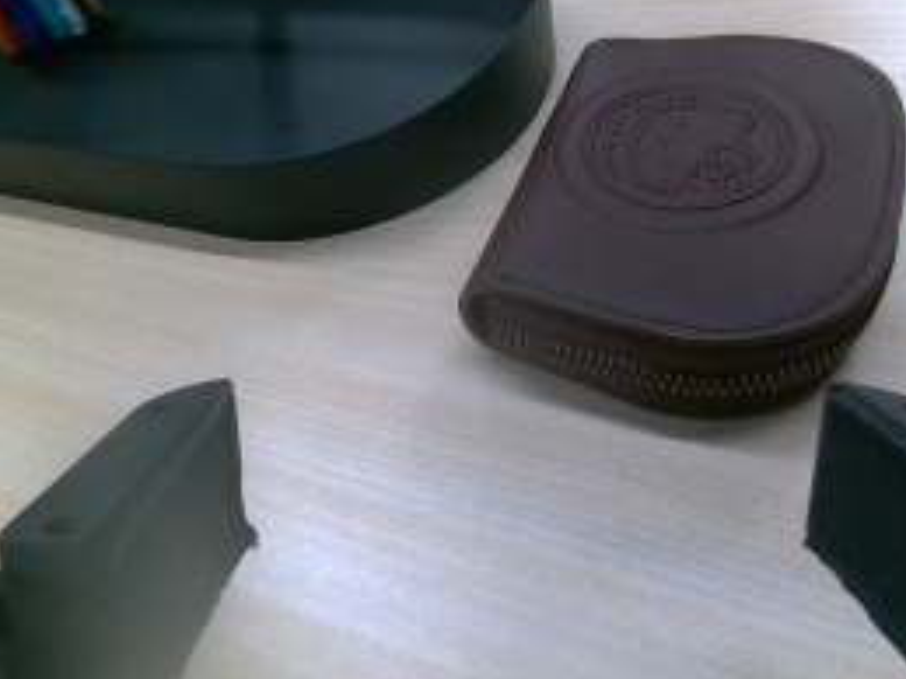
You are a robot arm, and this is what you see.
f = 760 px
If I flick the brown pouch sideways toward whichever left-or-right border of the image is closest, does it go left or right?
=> right
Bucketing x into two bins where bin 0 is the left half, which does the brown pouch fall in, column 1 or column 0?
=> column 1
